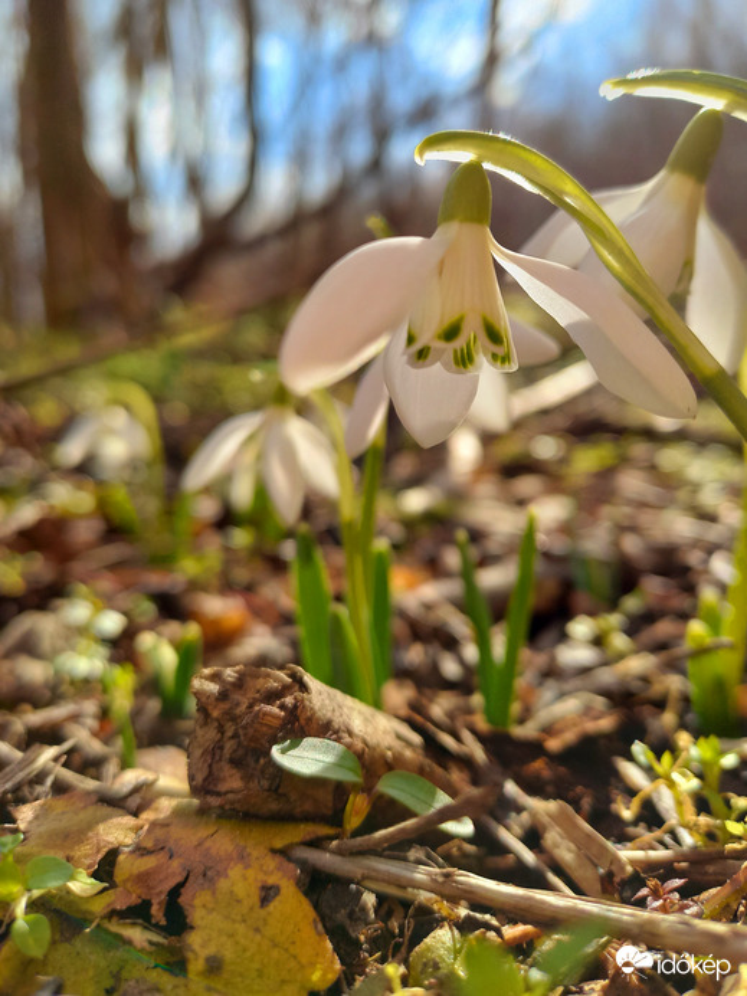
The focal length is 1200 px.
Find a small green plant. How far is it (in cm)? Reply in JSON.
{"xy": [491, 963], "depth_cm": 14.8}
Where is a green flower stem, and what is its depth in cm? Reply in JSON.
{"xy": [350, 549], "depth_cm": 23.5}
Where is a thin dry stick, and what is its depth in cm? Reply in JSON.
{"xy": [419, 822], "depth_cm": 17.1}
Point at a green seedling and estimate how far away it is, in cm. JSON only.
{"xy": [514, 628], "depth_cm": 23.8}
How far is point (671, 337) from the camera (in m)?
0.175
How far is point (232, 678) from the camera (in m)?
0.181
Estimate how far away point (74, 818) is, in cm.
18.1
